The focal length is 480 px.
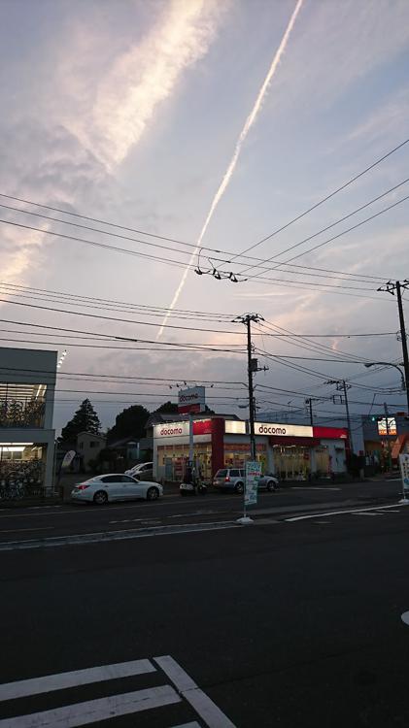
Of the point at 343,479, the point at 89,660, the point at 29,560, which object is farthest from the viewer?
the point at 343,479

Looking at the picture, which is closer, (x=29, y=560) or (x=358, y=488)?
(x=29, y=560)

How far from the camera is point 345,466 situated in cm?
5219

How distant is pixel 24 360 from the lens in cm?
2941

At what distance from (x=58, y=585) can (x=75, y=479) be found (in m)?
43.2

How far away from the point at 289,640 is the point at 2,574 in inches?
216

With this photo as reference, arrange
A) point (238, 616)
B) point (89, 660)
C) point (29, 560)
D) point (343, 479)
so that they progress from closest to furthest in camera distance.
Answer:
point (89, 660)
point (238, 616)
point (29, 560)
point (343, 479)

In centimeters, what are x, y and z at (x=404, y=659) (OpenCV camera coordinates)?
(182, 269, 437)

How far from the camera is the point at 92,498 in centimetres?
2373

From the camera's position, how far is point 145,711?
3539 millimetres

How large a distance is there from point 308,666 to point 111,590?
3509 mm

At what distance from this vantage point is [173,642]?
4902 mm

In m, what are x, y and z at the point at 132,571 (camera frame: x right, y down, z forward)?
(-1.23, 3.54, 8.21)

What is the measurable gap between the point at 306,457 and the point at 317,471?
1.95 meters

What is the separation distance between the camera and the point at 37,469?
94.7ft

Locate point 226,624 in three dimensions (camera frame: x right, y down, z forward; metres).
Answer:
(0.25, 2.93, 5.39)

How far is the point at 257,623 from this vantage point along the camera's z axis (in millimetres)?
5414

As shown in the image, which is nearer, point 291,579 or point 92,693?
point 92,693

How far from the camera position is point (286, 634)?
5062 millimetres

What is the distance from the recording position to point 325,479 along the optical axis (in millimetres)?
46406

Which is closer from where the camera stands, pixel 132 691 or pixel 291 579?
pixel 132 691

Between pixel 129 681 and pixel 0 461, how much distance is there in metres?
26.5

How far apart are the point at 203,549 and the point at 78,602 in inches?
172
